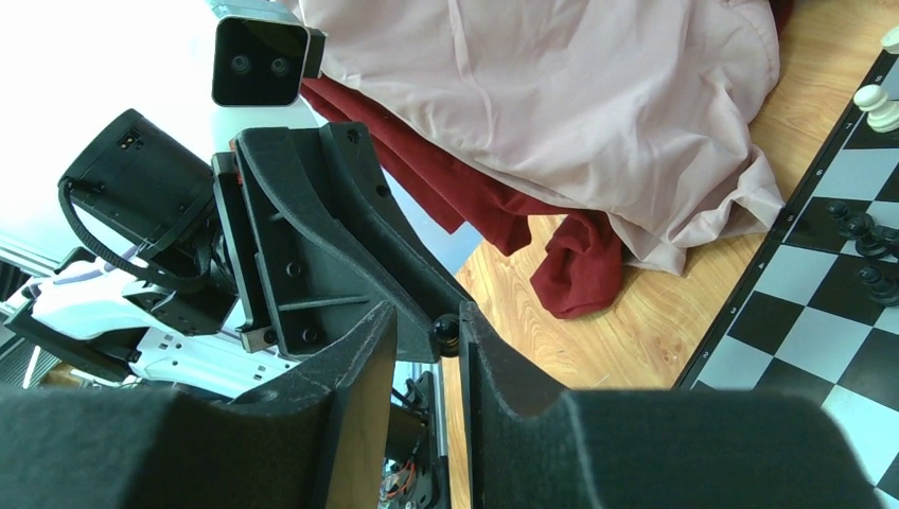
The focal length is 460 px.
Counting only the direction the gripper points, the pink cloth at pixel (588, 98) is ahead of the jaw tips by 10 inches.
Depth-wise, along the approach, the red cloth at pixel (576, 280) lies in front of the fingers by 7 inches.
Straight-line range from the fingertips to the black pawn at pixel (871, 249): 9 inches.
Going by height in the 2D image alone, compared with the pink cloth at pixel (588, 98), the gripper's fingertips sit lower.
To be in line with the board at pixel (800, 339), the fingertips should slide 8 inches to the right.
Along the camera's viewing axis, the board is 9 inches out.
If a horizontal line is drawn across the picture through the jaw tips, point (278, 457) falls below it.
